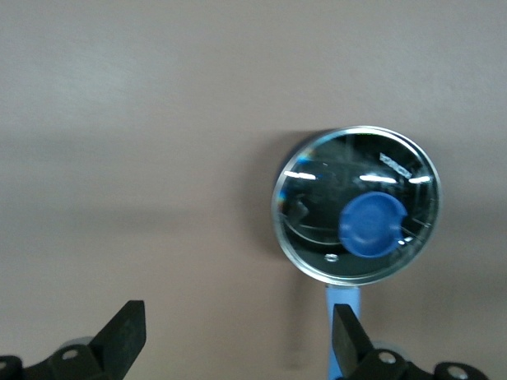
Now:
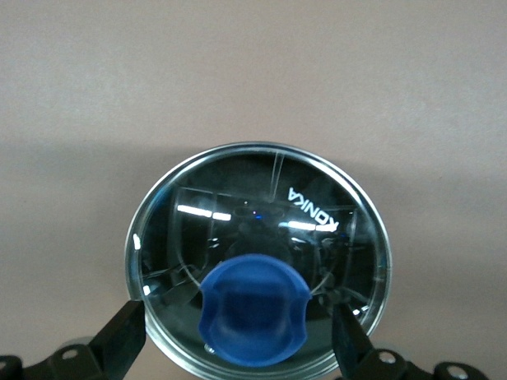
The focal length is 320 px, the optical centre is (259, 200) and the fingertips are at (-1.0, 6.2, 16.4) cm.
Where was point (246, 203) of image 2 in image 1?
[355, 164]
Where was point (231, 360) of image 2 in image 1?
[361, 254]
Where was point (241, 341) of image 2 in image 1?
[365, 244]
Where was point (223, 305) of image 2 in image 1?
[354, 224]
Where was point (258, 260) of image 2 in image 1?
[375, 195]
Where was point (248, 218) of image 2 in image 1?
[357, 173]
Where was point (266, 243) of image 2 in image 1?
[370, 188]
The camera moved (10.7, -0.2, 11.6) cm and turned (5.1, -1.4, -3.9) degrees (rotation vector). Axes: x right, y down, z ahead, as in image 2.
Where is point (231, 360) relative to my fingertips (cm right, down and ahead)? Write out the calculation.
Match in image 1: (361, 254)
Lens distortion: small
With the camera's turn undone = (361, 254) rotated by (-5.1, 1.4, 3.9) degrees = (367, 292)
Disparity in x = 367 - 231 = 136 px
Pixels from centre = 367 - 259 = 108 px
Depth = (focal length · move right - pixels from centre · move ahead) / disparity = (320 · 10.7 - 108 · 11.6) / 136 = (3424 - 1252.8) / 136 = 2171.2 / 136 = 16.0 cm
Right of the camera = (x - centre x) · depth / focal length = (231 - 259) · 16.0 / 320 = -1.4 cm
Down from the camera = (y - centre y) · depth / focal length = (360 - 200) · 16.0 / 320 = 8.0 cm
Offset = (right, down, depth) - fingertips = (-1.4, 8.0, 16.0) - (-1.0, 6.2, 16.4) = (-0.4, 1.8, -0.4) cm
Would the fingertips close on that exact spot? maybe
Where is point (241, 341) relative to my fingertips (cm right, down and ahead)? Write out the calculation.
Match in image 1: (365, 244)
Lens distortion: small
With the camera's turn undone = (365, 244) rotated by (-5.1, 1.4, 3.9) degrees = (371, 282)
Disparity in x = 371 - 241 = 130 px
Pixels from centre = 371 - 259 = 112 px
Depth = (focal length · move right - pixels from centre · move ahead) / disparity = (320 · 10.7 - 112 · 11.6) / 130 = (3424 - 1299.2) / 130 = 2124.8 / 130 = 16.3 cm
Right of the camera = (x - centre x) · depth / focal length = (241 - 259) · 16.3 / 320 = -0.9 cm
Down from the camera = (y - centre y) · depth / focal length = (341 - 200) · 16.3 / 320 = 7.2 cm
Offset = (right, down, depth) - fingertips = (-0.9, 7.2, 16.3) - (-1.0, 6.2, 16.4) = (0.1, 1.0, -0.1) cm
Would the fingertips close on that exact spot? yes
